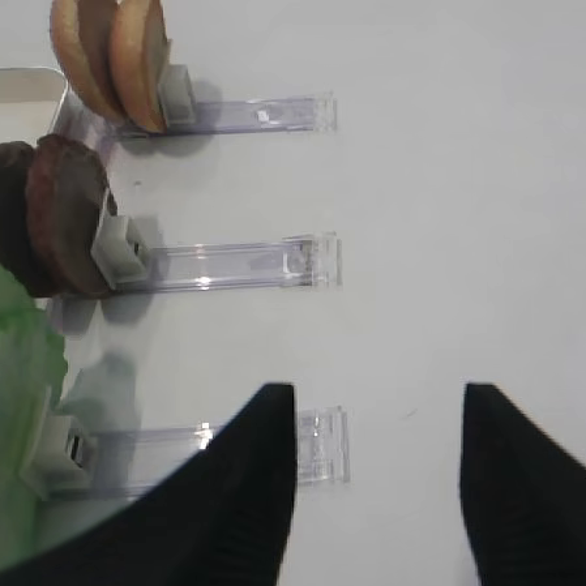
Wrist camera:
Prompt: To put the meat patties at (37, 215) at the image centre by sliding the object itself, should it move left or right?
A) right B) left
Response: A

Prompt: Compared with panning right, does panning the camera left carry less or more chance of the meat patties at (37, 215) blocking the middle of the view?
A) less B) more
Response: B

